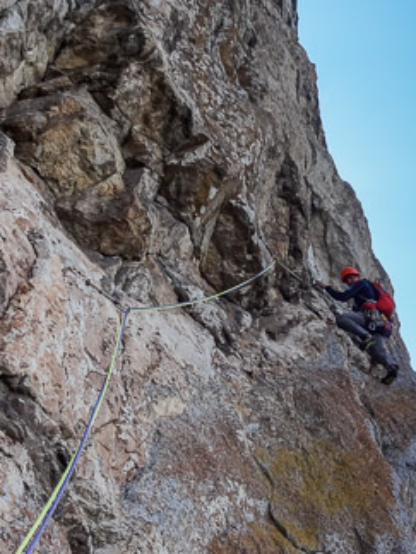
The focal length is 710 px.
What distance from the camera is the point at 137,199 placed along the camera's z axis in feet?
29.1

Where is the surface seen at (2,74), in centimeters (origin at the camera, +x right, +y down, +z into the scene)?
(-229, -225, 832)

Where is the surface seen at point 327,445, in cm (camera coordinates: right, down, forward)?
(156, 219, 900)

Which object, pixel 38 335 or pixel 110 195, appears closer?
pixel 38 335

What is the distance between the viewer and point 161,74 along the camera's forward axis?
976 cm

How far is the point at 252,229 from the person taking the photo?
35.4 ft

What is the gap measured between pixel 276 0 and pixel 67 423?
11.5 metres

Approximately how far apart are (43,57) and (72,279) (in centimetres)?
366

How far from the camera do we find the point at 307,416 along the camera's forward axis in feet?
30.2

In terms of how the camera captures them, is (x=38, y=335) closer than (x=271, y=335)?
Yes

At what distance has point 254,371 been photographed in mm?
9225

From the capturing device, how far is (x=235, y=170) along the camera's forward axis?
34.4 ft

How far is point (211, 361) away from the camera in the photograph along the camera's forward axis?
28.5 feet

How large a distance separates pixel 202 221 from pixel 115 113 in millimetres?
1896

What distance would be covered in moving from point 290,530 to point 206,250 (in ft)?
14.8

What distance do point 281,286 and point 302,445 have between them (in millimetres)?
3551

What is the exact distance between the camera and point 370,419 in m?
10.6

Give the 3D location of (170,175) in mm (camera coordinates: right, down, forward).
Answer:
(-503, -1376, 9931)

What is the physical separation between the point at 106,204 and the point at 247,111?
367 centimetres

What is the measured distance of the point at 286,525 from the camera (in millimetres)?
7467

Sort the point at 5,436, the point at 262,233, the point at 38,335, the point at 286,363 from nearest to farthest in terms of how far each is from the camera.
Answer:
the point at 5,436 → the point at 38,335 → the point at 286,363 → the point at 262,233

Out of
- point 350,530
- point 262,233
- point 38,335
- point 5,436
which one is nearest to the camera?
point 5,436
